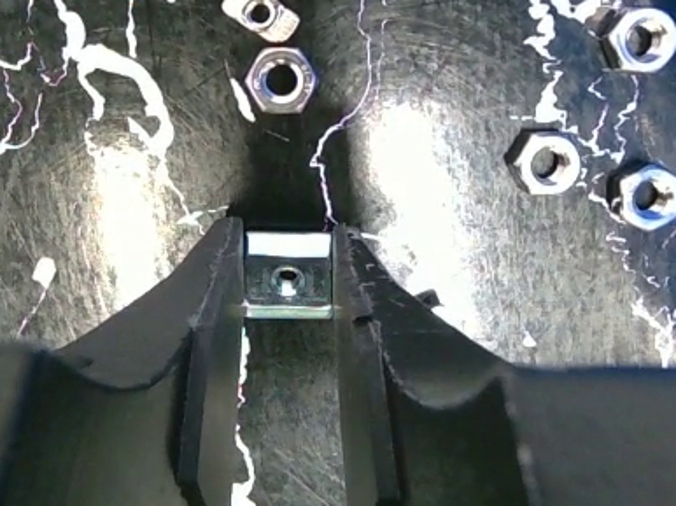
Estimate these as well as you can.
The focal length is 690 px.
Does the small hex nut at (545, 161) span less than 3.3 cm in width?
=> yes
Must the small hex nut go left or right to be in the horizontal centre of the picture?
=> left
